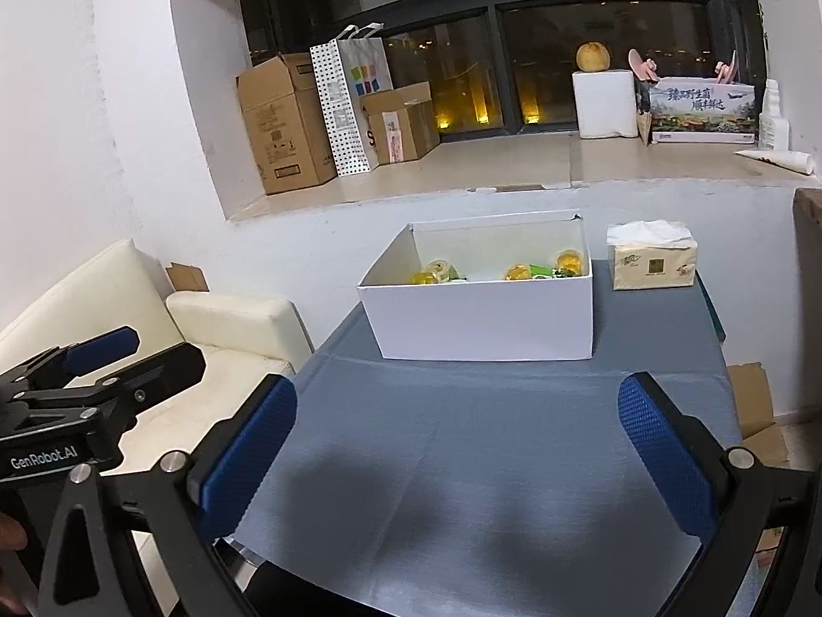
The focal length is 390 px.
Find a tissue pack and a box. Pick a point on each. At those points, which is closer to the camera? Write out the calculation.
Tissue pack: at (648, 254), depth ≈ 51.5 cm
Box: at (487, 317), depth ≈ 44.8 cm
Depths: 44.8 < 51.5
Closer to the camera: box
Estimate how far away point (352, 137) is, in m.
1.014
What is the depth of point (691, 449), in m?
0.070
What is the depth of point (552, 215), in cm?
57.9
